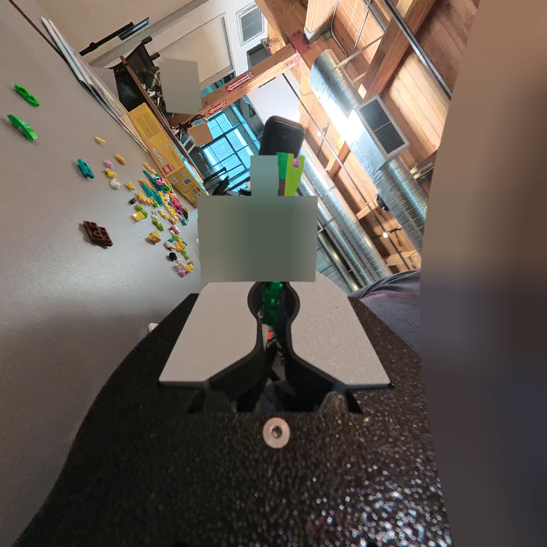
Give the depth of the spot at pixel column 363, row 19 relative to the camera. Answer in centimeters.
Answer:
Around 277.3 centimeters.
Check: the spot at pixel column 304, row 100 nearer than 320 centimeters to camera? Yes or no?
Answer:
no
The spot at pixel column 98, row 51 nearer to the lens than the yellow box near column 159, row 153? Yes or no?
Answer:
no
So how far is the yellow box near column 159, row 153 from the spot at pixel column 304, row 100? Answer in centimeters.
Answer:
About 507.7 centimeters, straight-line.
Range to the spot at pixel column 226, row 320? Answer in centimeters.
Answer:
Approximately 8.3 centimeters.
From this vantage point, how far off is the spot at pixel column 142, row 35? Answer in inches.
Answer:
Roughly 129.7 inches from the viewpoint.
